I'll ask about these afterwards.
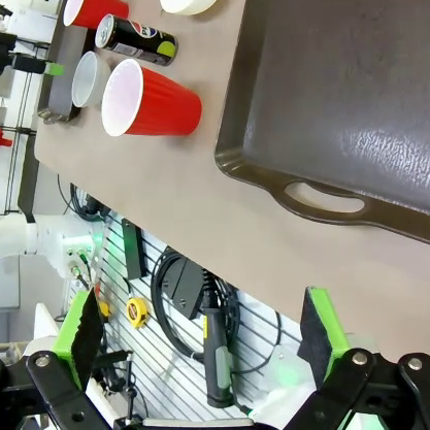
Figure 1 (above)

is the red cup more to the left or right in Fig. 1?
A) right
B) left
B
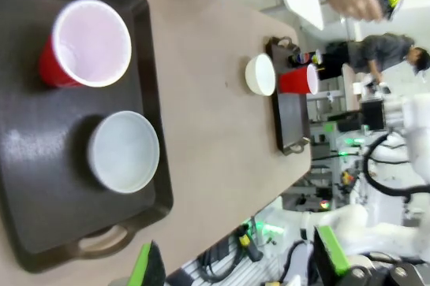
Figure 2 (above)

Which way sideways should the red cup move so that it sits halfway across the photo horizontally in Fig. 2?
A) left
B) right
A
